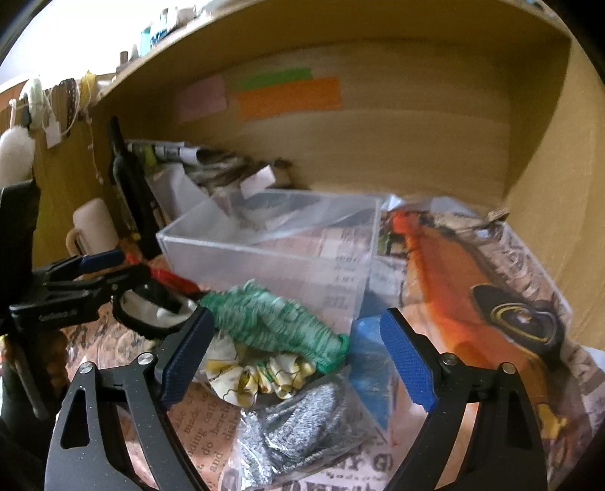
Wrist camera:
Where along the depth axis is the surface at (399,165), counting from the camera (centimetres)? -> About 34.0 cm
Tell me which of the surface at (316,362) and the surface at (222,289) sits nearer to the lens. -> The surface at (316,362)
how far is it the surface at (399,165) to the surface at (316,362)
Measure in centimetres. -> About 33.0 cm
